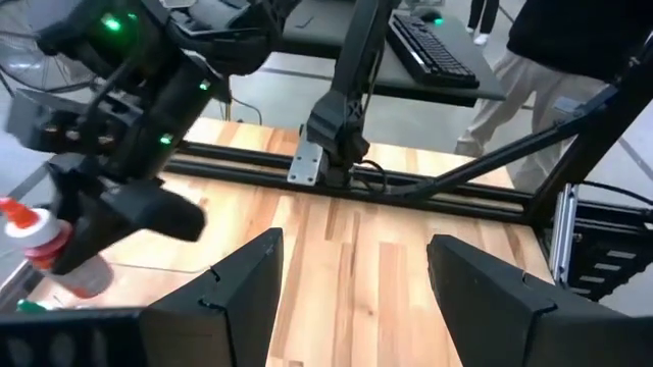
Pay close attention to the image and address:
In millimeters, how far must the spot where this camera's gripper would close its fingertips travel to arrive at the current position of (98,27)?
233

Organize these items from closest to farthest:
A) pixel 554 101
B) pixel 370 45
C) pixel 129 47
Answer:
pixel 129 47
pixel 370 45
pixel 554 101

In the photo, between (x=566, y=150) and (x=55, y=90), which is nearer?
(x=566, y=150)

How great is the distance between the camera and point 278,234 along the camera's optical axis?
0.100m

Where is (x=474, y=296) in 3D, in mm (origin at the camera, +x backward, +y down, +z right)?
(-78, 26, 34)

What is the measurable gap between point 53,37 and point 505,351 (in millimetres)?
296

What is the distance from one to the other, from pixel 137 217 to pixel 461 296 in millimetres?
216

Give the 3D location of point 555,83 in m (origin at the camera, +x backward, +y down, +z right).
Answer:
(-1.243, -0.393, 0.860)

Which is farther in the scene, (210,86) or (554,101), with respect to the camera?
(554,101)

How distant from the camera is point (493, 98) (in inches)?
32.12

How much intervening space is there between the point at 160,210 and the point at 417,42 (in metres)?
0.887

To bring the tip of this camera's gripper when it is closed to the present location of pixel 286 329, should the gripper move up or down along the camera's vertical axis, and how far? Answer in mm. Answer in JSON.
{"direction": "down", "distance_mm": 162}

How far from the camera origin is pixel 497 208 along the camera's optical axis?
592 millimetres

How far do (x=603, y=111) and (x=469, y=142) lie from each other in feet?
4.160

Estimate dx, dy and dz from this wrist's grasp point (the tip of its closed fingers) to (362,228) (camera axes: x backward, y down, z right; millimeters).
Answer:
(-439, 51, 45)

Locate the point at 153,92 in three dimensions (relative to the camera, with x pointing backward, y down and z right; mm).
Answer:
(-269, -77, -144)

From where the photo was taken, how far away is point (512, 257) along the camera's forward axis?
1.752 feet

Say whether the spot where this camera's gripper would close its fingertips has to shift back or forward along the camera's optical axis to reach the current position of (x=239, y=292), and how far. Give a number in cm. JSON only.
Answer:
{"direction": "back", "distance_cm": 4.5}

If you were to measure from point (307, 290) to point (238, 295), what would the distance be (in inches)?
16.30

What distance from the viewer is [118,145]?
0.838 feet

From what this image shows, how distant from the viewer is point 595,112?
0.435 meters

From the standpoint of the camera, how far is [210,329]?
0.173 ft

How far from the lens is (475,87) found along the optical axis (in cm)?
81.5

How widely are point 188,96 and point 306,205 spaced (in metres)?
0.321

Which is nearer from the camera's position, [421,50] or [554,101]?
[421,50]

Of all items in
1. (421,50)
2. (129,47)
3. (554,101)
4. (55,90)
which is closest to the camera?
(129,47)

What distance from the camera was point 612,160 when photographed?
2.366m
